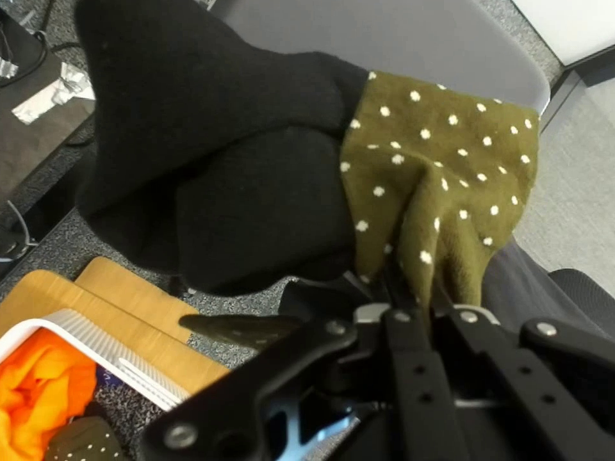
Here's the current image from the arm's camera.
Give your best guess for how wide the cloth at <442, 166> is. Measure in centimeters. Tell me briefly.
To grasp the cloth at <442, 166>, the gripper must open about 6.7 centimeters.
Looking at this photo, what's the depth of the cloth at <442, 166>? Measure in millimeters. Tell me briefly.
The cloth at <442, 166> sits 168 millimeters from the camera.
